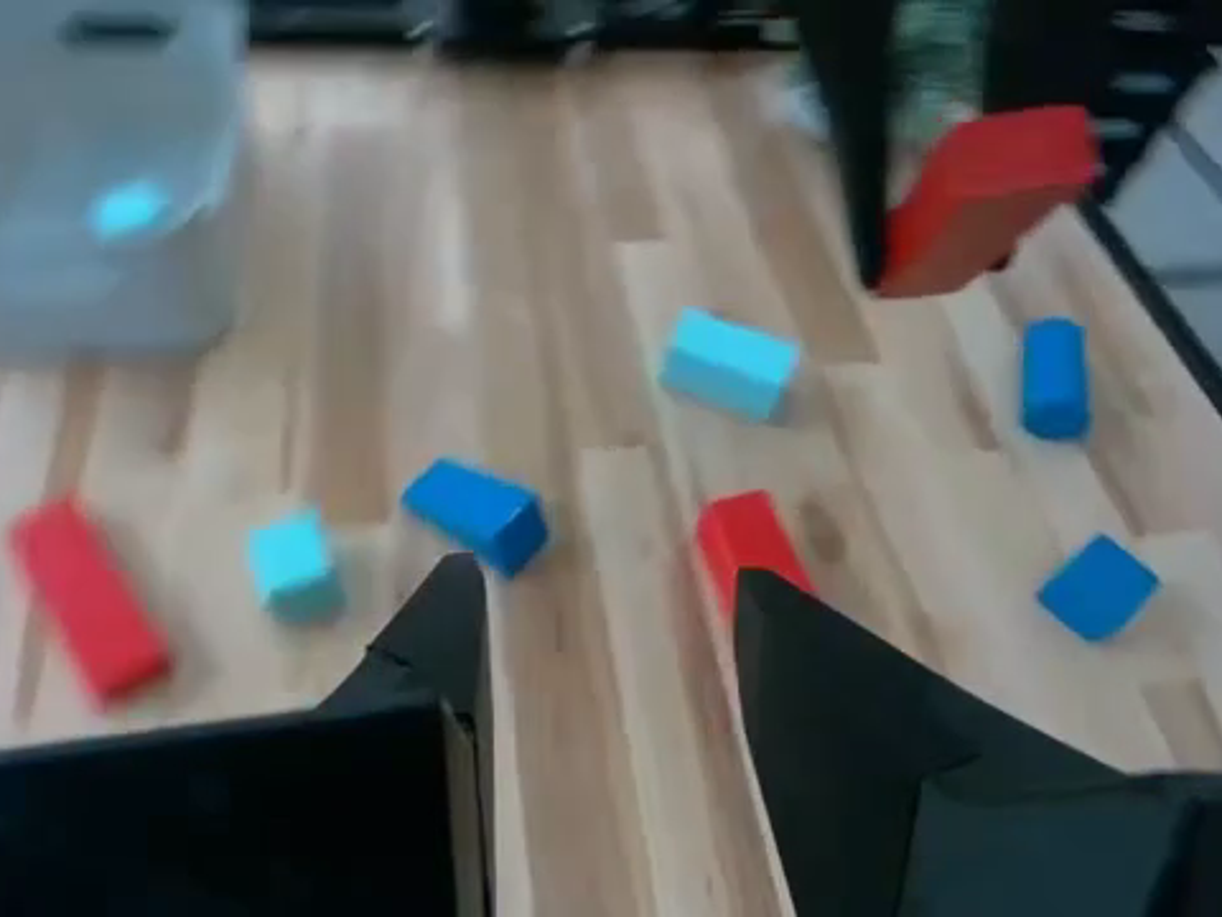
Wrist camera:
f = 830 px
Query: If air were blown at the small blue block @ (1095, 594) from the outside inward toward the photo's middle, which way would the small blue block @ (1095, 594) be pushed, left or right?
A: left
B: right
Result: A
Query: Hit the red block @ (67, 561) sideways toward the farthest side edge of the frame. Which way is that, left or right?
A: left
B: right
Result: B
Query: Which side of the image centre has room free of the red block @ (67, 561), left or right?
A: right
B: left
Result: A
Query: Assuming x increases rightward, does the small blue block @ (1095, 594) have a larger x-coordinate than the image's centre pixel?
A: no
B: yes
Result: B
